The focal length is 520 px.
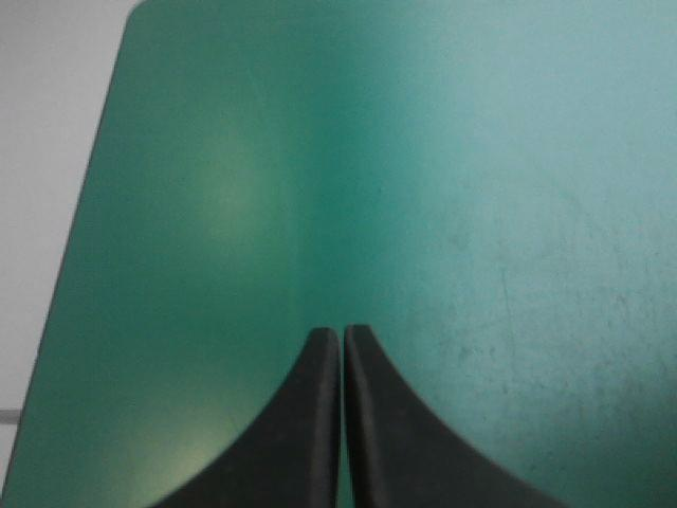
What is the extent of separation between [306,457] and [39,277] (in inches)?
15.69

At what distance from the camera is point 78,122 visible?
1.489 feet

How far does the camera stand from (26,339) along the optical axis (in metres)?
0.383

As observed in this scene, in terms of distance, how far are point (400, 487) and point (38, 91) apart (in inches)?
20.42

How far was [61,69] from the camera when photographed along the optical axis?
481 mm

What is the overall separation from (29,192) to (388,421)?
0.443 metres

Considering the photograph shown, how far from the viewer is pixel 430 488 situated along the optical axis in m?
0.061

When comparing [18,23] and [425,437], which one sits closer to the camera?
[425,437]

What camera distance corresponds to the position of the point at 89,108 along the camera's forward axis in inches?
18.02

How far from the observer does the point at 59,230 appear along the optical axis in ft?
1.362

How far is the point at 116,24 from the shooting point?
0.493 m

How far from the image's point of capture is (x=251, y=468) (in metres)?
0.067

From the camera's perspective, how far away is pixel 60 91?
471mm

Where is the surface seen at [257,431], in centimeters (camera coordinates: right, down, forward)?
(-1.1, 3.0, 7.7)

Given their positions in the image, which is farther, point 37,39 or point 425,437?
point 37,39

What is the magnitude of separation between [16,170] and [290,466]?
0.465 metres

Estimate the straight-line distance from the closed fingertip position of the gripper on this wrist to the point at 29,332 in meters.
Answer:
0.349

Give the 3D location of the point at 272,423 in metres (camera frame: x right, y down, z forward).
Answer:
(-0.009, 0.029, 0.079)

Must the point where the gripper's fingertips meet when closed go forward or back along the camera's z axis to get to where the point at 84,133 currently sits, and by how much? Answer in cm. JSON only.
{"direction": "forward", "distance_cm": 32.8}

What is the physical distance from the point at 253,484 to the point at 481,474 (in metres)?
0.027

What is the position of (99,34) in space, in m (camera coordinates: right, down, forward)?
(-0.218, -0.180, 0.491)

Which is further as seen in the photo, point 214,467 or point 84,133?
point 84,133

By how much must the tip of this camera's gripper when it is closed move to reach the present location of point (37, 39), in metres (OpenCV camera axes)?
(-0.283, -0.210, 0.381)

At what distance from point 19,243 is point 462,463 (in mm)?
437
